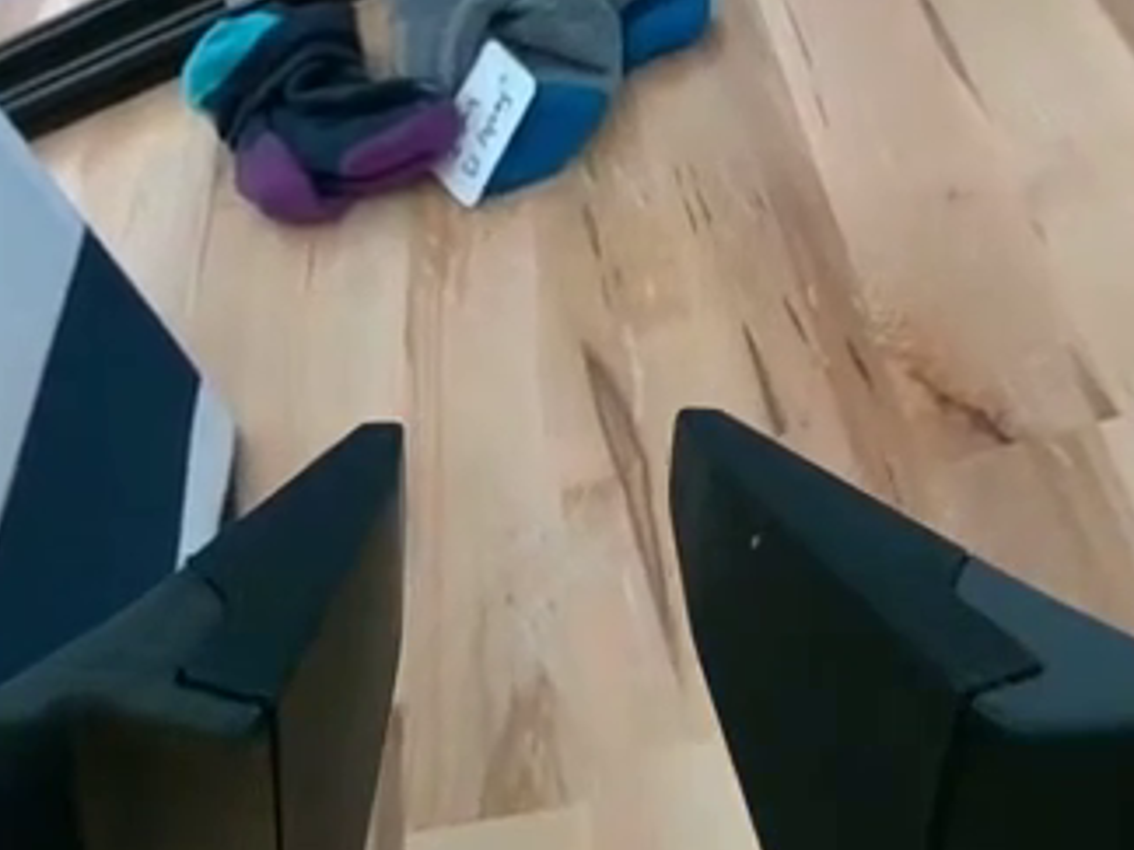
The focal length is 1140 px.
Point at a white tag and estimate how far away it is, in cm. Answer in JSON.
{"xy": [502, 85], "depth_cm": 37.9}
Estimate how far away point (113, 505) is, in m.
0.284
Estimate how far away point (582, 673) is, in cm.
26.6
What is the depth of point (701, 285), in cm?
32.3
